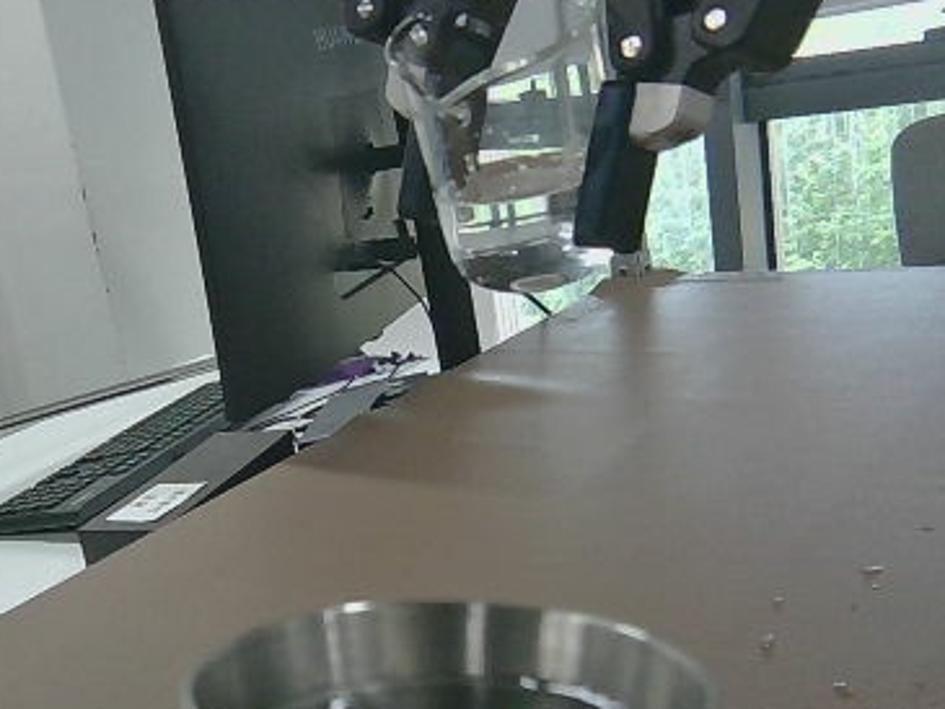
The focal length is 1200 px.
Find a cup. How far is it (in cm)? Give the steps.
Position in the image: (503, 73)
Edge pixels: (424, 165), (592, 110)
Size in pixels = sqrt((592 - 424)^2 + (165 - 110)^2) = 177 px
Actual size: about 3.9 cm
Depth = focal length * actual size / size in pixels = 1200 * 3.9 / 177 = 26.4 cm
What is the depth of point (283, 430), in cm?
111.2
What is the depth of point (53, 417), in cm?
155.7
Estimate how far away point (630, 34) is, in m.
0.262
